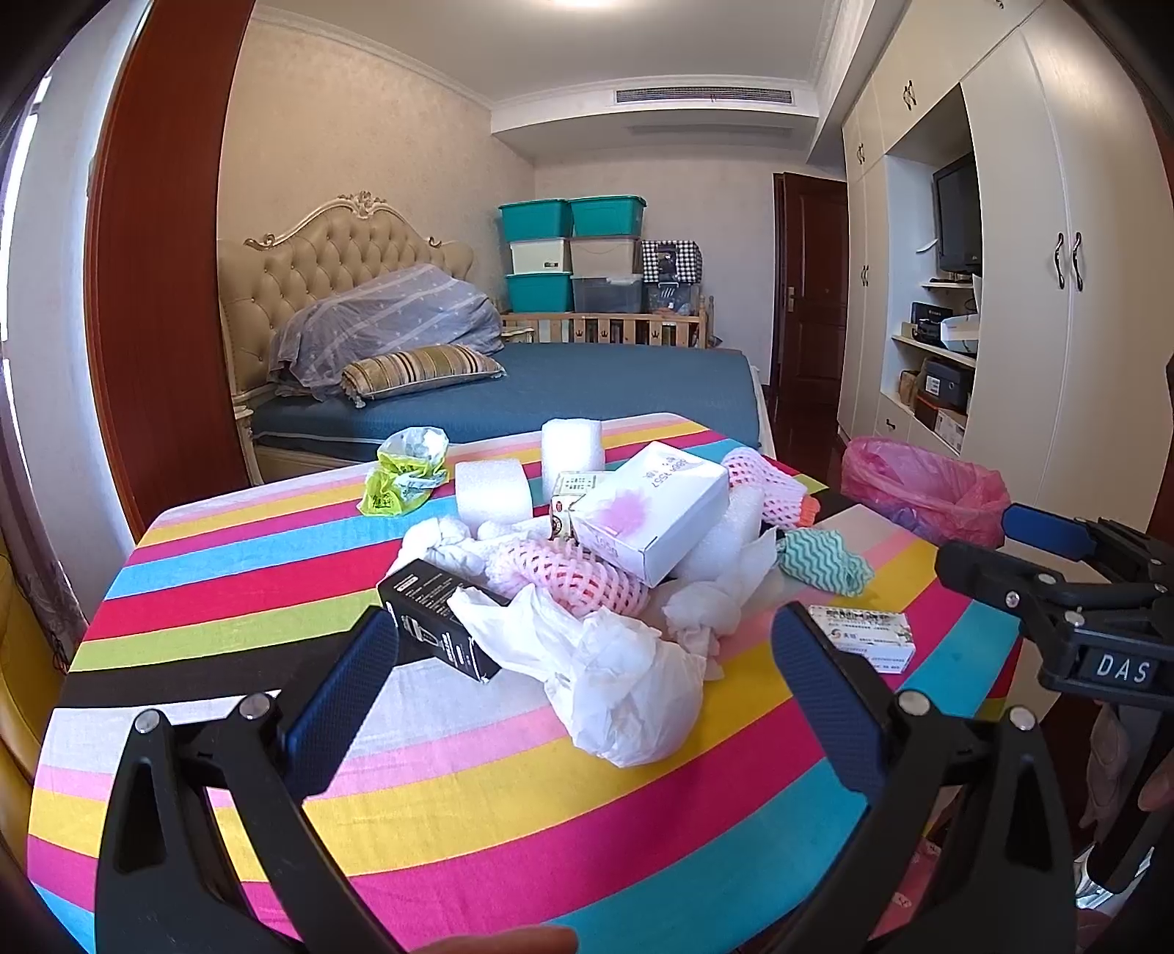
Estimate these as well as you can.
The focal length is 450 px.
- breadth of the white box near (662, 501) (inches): 3.7
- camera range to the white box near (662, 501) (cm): 27.7
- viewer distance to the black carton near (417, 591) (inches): 10.0
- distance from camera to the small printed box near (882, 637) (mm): 222
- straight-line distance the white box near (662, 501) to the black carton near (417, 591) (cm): 15.9
